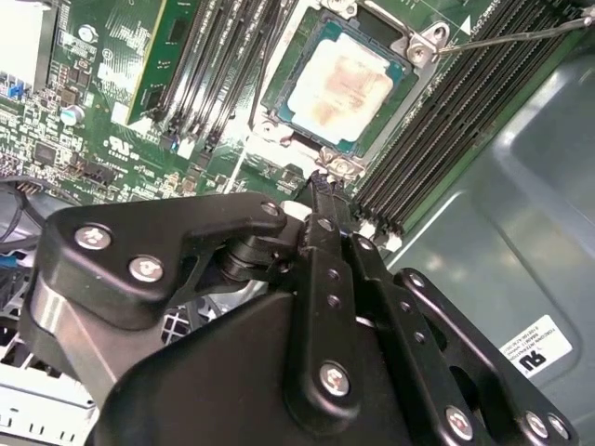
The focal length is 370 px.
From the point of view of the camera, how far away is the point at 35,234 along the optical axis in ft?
0.79

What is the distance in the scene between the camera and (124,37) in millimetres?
178

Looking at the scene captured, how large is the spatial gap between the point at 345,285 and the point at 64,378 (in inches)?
8.30

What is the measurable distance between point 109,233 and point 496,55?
19.1 centimetres

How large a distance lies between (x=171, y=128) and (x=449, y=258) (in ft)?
0.54

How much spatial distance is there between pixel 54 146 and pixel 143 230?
17.7 cm

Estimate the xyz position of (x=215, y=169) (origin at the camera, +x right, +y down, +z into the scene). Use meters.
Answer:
(-0.048, -0.031, 0.219)

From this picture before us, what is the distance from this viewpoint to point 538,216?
16.2 centimetres

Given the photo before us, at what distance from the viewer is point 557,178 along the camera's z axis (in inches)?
6.44

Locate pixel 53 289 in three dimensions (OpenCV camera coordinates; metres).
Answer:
(-0.043, 0.012, 0.065)

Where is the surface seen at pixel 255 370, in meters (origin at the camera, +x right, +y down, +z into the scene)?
(-0.007, 0.026, 0.064)

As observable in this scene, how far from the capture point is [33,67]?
0.18 metres

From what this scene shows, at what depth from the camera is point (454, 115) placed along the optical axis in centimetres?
19.7

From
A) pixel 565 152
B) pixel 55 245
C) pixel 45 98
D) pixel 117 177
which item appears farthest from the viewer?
pixel 117 177

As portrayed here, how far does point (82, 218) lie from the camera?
71 millimetres

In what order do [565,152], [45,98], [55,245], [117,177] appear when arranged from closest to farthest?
[55,245] → [565,152] → [45,98] → [117,177]

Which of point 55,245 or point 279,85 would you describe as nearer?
point 55,245

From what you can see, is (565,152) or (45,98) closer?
(565,152)

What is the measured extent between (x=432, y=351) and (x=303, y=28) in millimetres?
155

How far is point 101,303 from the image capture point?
0.06 metres

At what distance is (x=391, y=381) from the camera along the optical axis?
0.08m

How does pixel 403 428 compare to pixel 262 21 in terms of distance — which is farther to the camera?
pixel 262 21

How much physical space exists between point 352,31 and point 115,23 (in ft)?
0.37
